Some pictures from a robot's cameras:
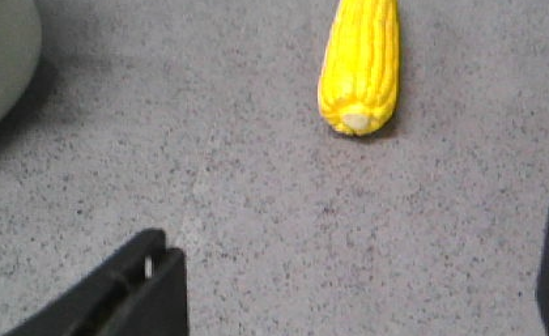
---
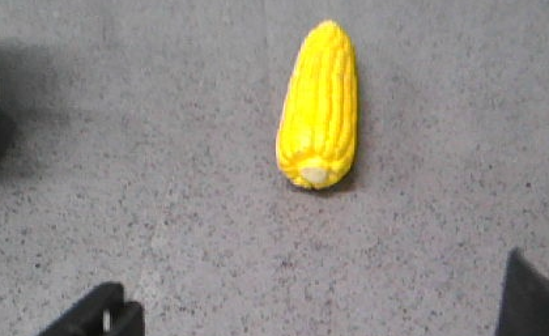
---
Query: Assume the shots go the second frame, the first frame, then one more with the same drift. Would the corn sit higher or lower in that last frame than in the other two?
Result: Higher.
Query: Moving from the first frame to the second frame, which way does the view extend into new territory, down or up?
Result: Up.
